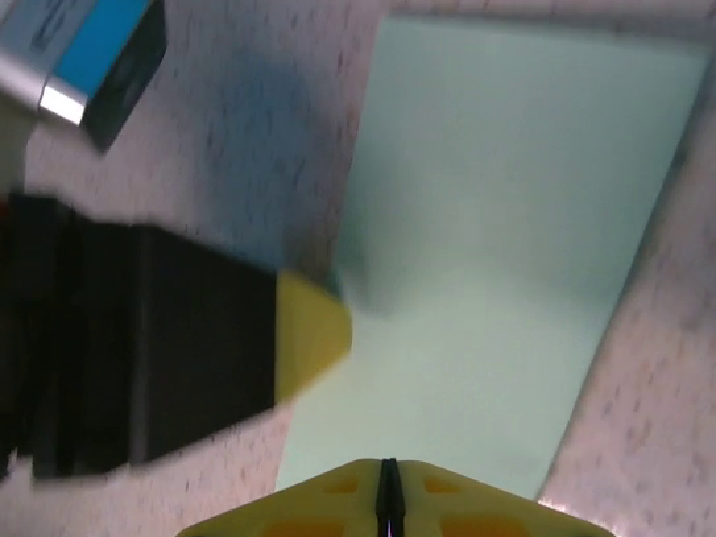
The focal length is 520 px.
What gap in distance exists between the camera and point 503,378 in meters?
0.148

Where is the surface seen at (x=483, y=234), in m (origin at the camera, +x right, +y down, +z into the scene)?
(0.037, -0.010, 0.150)

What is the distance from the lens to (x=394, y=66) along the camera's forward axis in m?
0.166

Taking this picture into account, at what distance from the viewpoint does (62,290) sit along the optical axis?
11.8 cm

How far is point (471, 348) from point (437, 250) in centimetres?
3.2

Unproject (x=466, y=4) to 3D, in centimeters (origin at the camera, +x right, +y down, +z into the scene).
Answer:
(3.1, -7.6, 15.0)

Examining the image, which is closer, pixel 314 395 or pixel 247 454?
pixel 314 395

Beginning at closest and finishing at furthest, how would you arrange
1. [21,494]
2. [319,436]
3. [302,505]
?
[302,505] < [319,436] < [21,494]

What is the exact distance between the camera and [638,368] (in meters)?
0.125

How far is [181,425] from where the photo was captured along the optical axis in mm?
120

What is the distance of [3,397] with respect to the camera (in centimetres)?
10.0

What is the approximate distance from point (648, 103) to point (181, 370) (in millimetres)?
128

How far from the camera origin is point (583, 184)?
132mm

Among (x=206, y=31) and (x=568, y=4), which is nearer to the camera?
(x=568, y=4)

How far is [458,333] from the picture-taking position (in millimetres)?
157

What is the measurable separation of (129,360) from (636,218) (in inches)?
4.98

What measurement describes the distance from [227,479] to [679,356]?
0.633 ft

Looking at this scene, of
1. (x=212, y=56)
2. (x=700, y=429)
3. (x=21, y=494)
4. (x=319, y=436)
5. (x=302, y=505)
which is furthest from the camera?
(x=21, y=494)

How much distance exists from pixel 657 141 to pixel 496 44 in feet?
0.170

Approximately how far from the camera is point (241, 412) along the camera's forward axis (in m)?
0.128

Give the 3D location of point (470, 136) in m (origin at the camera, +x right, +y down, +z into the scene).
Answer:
(0.033, -0.038, 0.151)

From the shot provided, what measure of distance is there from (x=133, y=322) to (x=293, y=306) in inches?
1.47

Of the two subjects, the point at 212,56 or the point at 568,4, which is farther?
the point at 212,56
